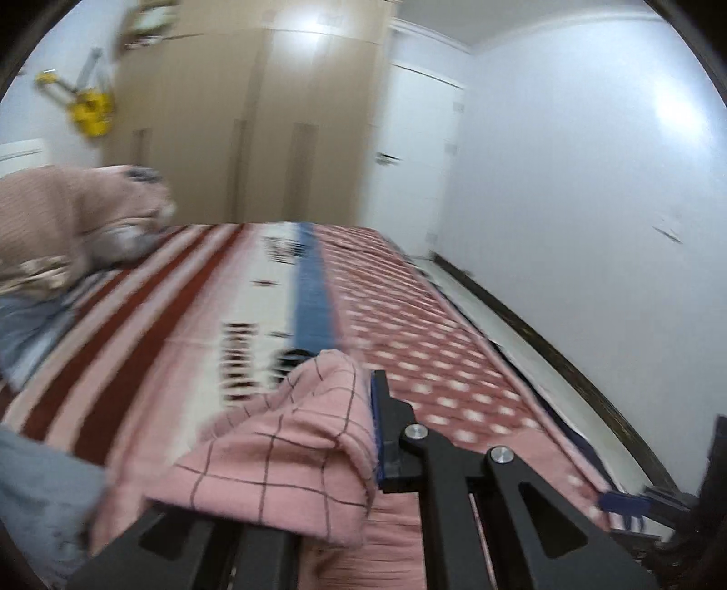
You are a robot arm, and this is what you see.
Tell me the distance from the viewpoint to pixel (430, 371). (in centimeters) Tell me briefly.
Measured from the camera, pixel (430, 371) is 42.4 centimeters away.

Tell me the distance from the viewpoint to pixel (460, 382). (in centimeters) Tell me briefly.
Measured from the camera, pixel (460, 382) is 40.2 centimeters away.

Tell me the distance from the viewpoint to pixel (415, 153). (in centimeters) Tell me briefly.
Measured from the camera, pixel (415, 153) is 239.7 centimeters away.

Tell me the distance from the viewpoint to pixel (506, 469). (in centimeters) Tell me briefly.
Measured from the camera, pixel (506, 469) is 5.9 centimeters away.

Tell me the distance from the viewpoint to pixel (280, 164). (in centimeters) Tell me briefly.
Measured from the camera, pixel (280, 164) is 168.5 centimeters away.

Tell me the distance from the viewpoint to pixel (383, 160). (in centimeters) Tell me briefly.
Measured from the camera, pixel (383, 160) is 236.4 centimeters away.

